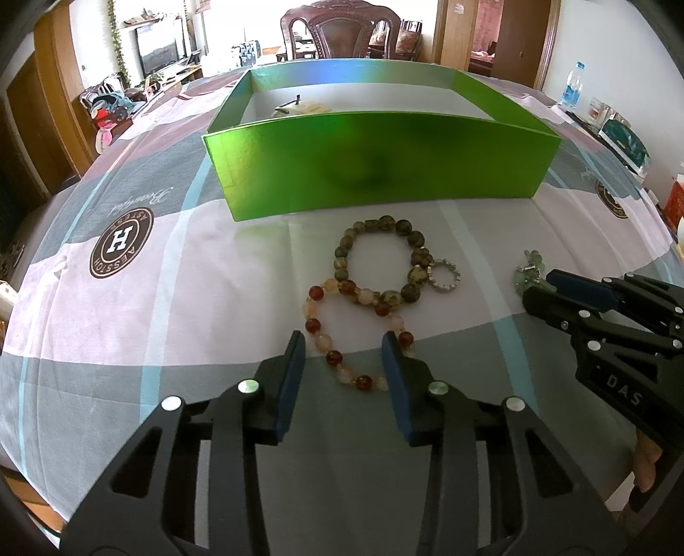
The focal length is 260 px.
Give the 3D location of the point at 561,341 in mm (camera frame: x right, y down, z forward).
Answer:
(146, 46, 125)

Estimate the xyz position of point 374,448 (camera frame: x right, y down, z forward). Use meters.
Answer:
(0.015, 0.081, 0.100)

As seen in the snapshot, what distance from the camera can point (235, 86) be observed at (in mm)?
180

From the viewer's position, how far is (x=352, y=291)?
0.144 metres

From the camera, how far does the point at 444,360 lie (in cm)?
12.5

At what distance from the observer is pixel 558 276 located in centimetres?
13.5

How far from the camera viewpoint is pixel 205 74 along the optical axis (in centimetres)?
311.2

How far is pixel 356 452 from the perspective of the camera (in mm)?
99

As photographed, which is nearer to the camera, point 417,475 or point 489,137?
point 417,475

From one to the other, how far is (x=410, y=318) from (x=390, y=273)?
1.19 inches

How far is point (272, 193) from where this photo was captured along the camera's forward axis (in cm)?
16.4

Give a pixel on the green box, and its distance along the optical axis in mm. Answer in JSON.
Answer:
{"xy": [376, 163], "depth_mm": 158}

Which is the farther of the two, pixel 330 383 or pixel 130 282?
pixel 130 282

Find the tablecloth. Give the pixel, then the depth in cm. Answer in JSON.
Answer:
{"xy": [171, 300], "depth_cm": 14.2}

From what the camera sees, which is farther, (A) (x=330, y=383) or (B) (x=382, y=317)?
(B) (x=382, y=317)

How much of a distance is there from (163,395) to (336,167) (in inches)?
6.72

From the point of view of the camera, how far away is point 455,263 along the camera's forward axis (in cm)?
16.0

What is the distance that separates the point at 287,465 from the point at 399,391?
2.62 inches

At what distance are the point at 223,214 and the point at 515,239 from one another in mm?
229
